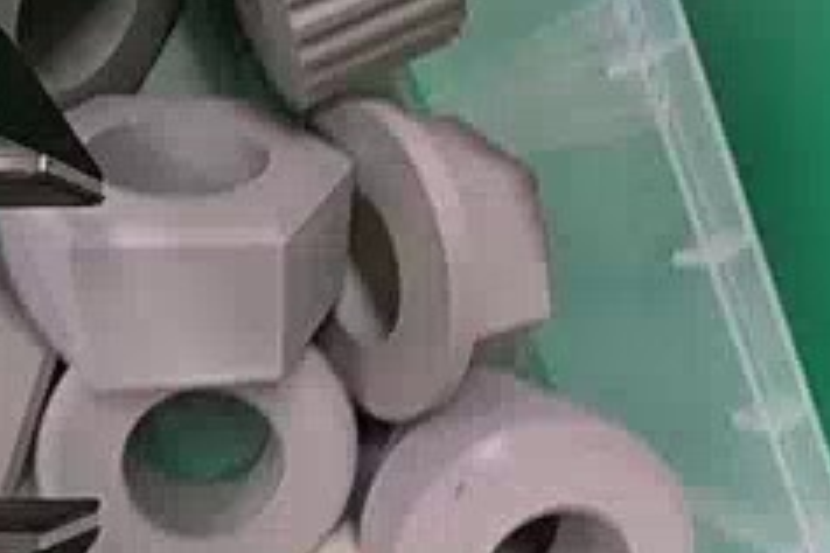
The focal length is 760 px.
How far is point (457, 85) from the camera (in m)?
0.251
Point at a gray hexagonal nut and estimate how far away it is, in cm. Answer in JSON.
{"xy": [176, 285], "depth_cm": 18.5}
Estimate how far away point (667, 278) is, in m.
0.197
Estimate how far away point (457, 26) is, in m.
0.214
